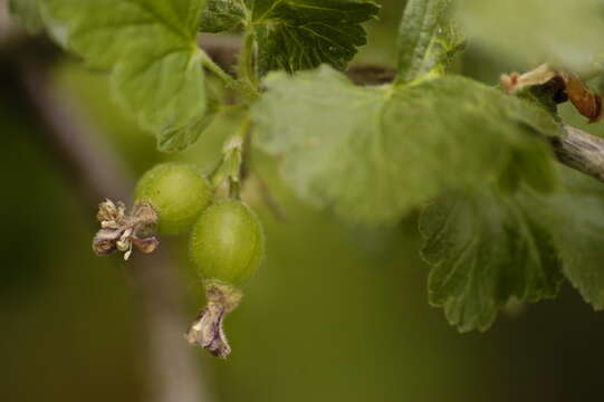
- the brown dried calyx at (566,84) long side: 0.012 meters
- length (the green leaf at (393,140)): 0.030 meters
